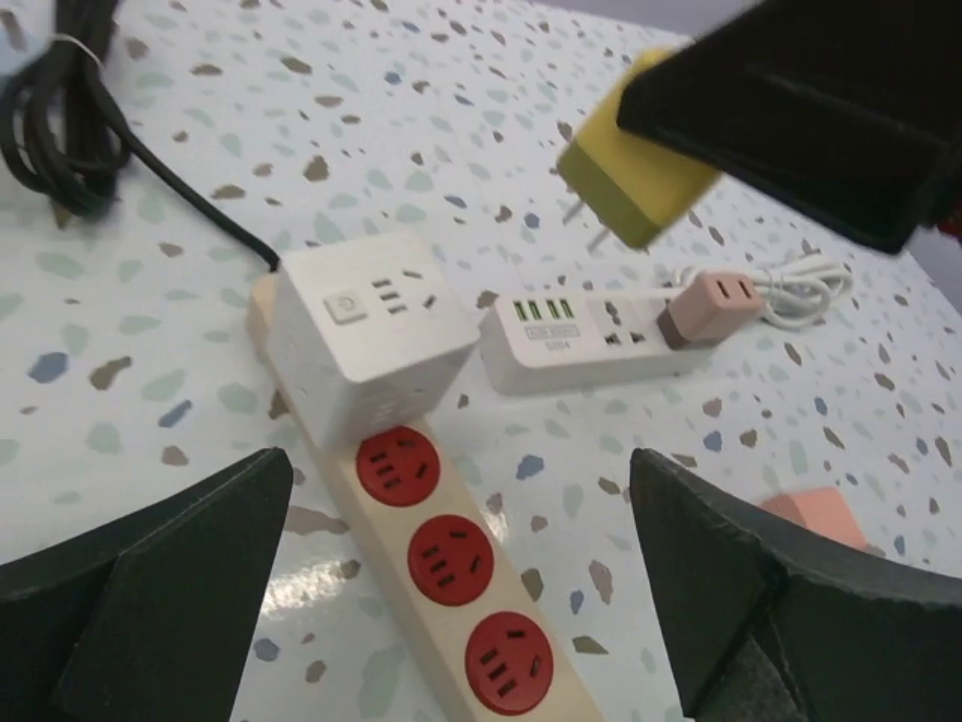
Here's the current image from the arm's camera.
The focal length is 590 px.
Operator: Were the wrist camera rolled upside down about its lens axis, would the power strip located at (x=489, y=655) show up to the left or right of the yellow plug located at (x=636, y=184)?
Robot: Right
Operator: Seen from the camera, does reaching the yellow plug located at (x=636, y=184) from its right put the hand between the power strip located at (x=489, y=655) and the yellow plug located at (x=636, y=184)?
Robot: No
